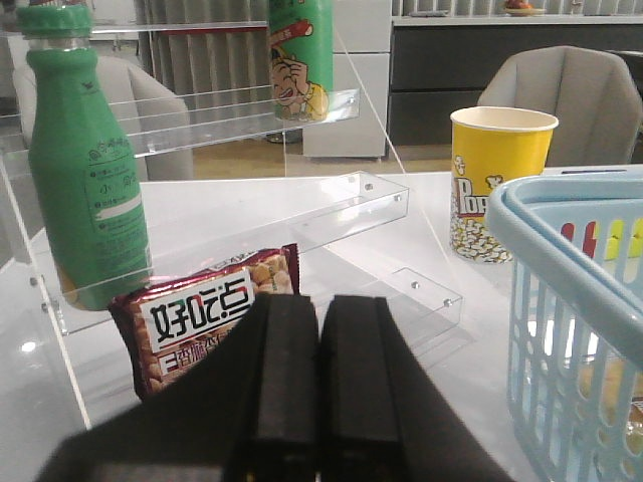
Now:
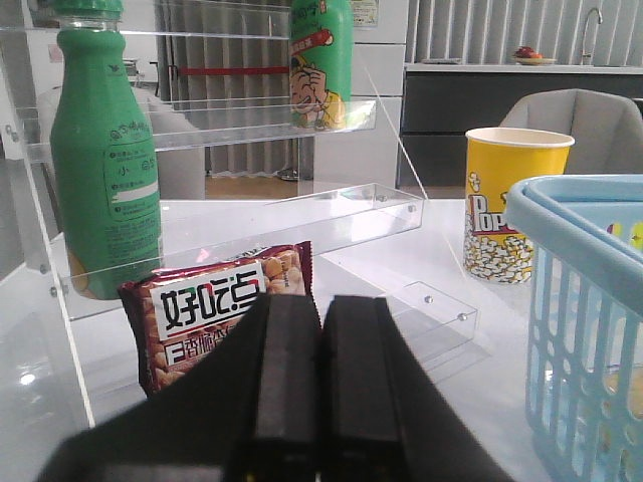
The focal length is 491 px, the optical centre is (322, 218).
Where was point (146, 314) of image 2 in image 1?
[137, 329]
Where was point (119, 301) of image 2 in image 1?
[109, 314]
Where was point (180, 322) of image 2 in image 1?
[171, 334]
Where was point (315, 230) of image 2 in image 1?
[303, 224]
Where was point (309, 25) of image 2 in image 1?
[288, 16]
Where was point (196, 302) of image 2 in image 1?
[186, 314]
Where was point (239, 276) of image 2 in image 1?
[227, 285]
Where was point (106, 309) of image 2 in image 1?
[98, 321]
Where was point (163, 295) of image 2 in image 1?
[153, 310]
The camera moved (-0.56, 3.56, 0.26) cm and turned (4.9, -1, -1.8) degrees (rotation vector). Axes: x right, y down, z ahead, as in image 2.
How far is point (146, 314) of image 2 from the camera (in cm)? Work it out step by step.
Same point in image 1: (137, 329)
Lens distortion: small
With the camera's turn undone = (137, 329) rotated by (-4.9, 1, 1.8) degrees = (139, 367)
Disparity in y = 367 - 314 = 53 px
Pixels from centre = 367 - 218 = 149 px
Depth = (focal length * move down - pixels from centre * move ahead) / disparity = (491 * 3.56 - 149 * 0.26) / 53 = (1747.96 - 38.74) / 53 = 1709.22 / 53 = 32.2 cm
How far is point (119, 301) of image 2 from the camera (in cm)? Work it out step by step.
Same point in image 1: (109, 314)
Lens distortion: small
With the camera's turn undone = (109, 314) rotated by (-4.9, 1, 1.8) degrees = (111, 351)
Disparity in y = 351 - 301 = 50 px
Pixels from centre = 351 - 218 = 133 px
Depth = (focal length * move down - pixels from centre * move ahead) / disparity = (491 * 3.56 - 133 * 0.26) / 50 = (1747.96 - 34.58) / 50 = 1713.38 / 50 = 34.3 cm
